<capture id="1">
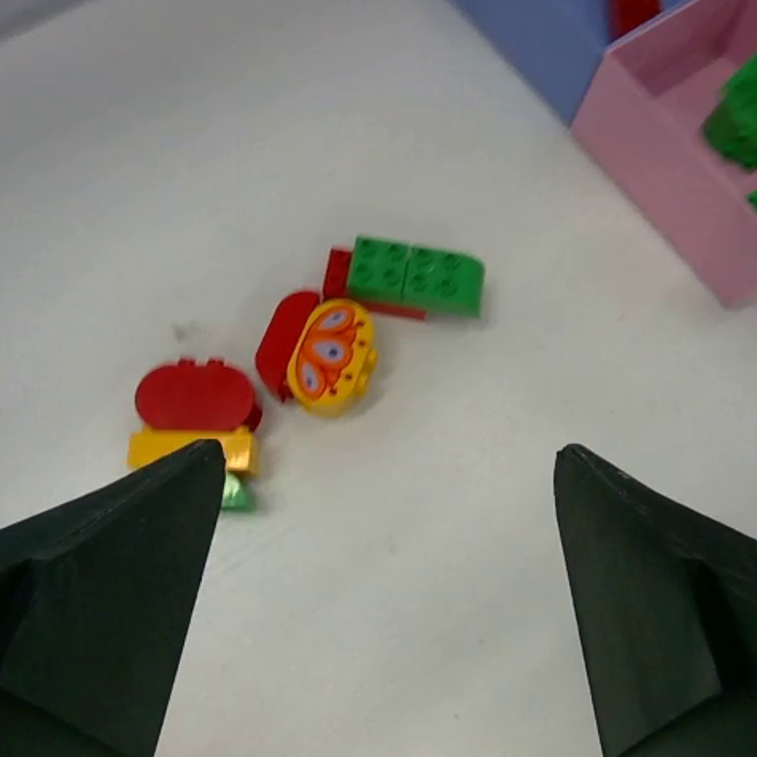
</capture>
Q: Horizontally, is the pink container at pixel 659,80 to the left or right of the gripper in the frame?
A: right
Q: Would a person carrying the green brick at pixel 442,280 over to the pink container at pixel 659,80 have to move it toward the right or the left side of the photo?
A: right
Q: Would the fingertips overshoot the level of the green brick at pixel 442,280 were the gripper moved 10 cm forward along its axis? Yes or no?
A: No
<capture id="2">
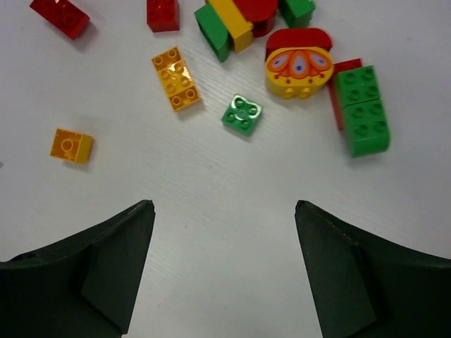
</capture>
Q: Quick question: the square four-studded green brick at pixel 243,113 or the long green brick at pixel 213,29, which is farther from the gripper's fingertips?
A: long green brick
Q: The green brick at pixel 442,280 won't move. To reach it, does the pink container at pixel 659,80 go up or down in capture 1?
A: down
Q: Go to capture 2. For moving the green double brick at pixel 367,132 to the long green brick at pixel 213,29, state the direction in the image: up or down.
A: up
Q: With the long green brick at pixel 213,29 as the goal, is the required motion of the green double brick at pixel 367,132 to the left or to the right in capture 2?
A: left
